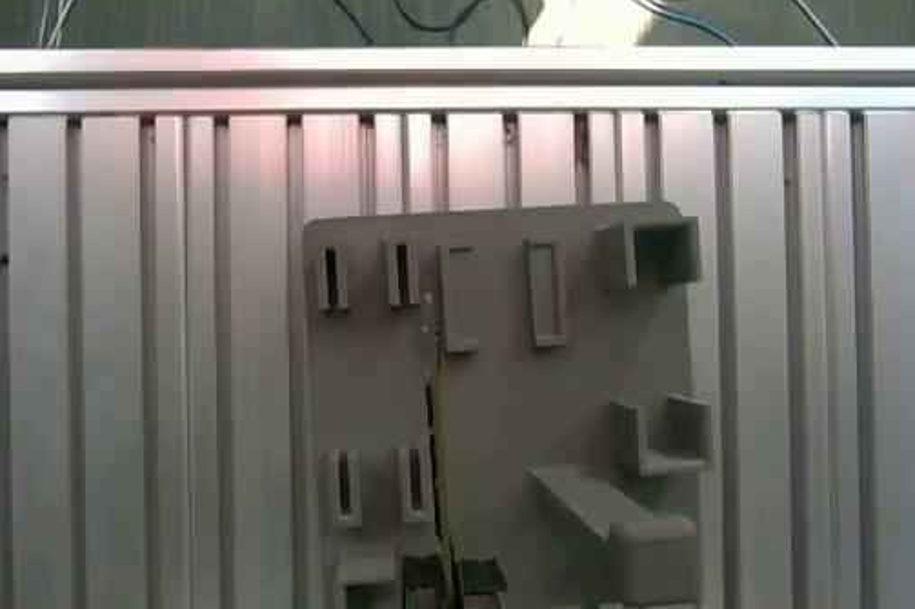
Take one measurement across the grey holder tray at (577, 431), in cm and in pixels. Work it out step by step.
Real size ≈ 20.0 cm
Edge pixels: (312, 422), (703, 403)
Apparent size = √((703 − 312)² + (422 − 403)²) = 391 px
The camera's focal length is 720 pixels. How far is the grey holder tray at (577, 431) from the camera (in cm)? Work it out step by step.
Depth = focal length × real size / apparent size = 720 × 20.0 / 391 = 36.8 cm
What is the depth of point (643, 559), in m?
0.25
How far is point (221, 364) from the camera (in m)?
0.39
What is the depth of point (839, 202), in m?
0.40
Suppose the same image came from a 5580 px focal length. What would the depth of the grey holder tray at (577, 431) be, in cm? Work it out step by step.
Depth = focal length × real size / apparent size = 5580 × 20.0 / 391 = 285.4 cm
